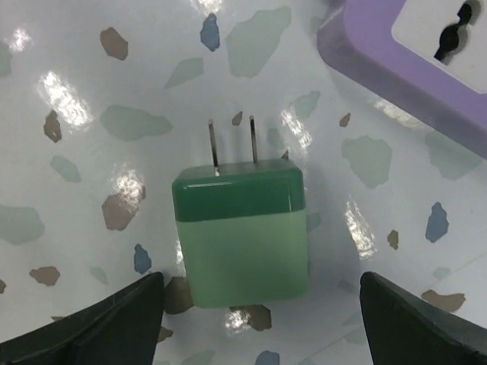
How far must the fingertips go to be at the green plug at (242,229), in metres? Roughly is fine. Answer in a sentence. I'd put it at 0.04 m.
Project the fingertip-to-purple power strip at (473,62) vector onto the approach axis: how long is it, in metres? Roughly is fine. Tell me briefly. Approximately 0.02 m.
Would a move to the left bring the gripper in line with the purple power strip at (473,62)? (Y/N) N
